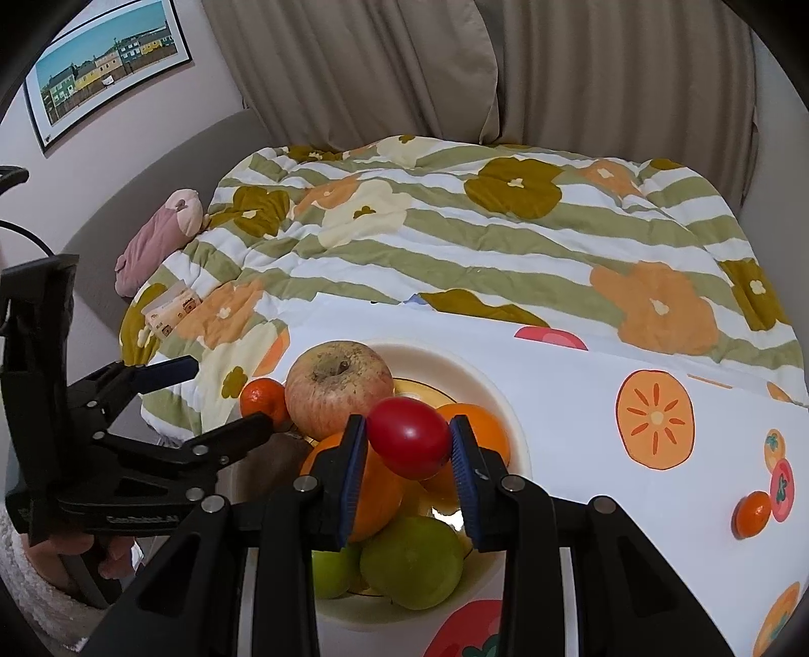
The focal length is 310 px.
> If only the right half of the picture were kept, would the part of the pink pillow near (175, 224) be cropped out?
Yes.
> Using a depth slice that isolates whichever of the apple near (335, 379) and the red tomato near (405, 429) is nearer, would the slice exclude the red tomato near (405, 429)?
No.
> If the apple is ranked as more distant from the camera than the red tomato near (405, 429), is that ranking wrong or correct?
Correct.
